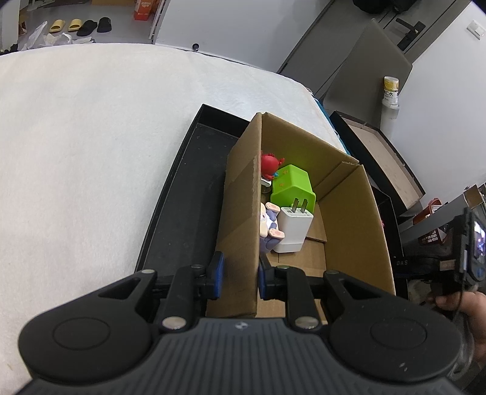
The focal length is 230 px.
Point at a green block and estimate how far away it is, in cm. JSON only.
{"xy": [291, 184], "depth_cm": 24.4}
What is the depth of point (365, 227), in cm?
23.2
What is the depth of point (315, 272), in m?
0.260
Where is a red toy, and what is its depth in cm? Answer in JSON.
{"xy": [270, 163], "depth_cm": 24.8}
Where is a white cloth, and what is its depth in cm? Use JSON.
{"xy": [95, 121], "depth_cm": 23.9}
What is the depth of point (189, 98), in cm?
34.0
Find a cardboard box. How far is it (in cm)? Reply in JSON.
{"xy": [348, 242], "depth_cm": 25.0}
